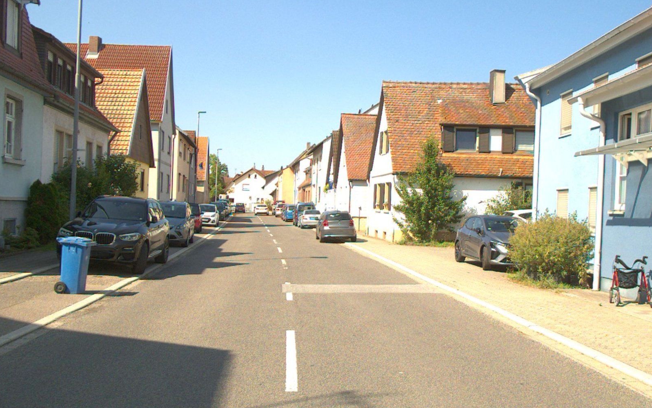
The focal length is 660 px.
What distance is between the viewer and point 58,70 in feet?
78.1

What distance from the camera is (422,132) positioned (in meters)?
31.9

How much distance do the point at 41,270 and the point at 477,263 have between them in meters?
11.7

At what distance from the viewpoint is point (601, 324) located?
30.0ft

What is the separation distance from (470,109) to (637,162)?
20.2 m

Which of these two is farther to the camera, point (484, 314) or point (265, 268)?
point (265, 268)

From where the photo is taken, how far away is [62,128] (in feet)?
76.7

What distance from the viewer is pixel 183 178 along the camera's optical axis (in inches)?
2438

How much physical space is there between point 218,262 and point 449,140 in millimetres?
15329

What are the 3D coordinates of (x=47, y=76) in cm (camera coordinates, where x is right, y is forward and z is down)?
(-941, 2271, -410)

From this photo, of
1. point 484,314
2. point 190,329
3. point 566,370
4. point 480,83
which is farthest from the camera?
point 480,83

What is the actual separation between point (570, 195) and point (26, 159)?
16.2 m

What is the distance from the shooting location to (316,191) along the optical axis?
6820cm

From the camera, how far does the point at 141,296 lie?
12042 mm

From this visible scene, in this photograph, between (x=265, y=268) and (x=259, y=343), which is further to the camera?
(x=265, y=268)

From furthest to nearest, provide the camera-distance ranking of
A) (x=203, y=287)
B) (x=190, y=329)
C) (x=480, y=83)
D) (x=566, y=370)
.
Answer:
1. (x=480, y=83)
2. (x=203, y=287)
3. (x=190, y=329)
4. (x=566, y=370)

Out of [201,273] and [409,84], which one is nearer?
[201,273]

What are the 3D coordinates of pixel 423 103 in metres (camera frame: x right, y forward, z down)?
(4.87, 32.98, -4.79)

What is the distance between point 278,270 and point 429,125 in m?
17.0

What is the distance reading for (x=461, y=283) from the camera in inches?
560

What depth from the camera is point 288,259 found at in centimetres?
2073

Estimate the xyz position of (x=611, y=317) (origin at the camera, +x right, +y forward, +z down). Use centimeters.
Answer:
(428, 971, 161)

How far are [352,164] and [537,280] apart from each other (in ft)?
102
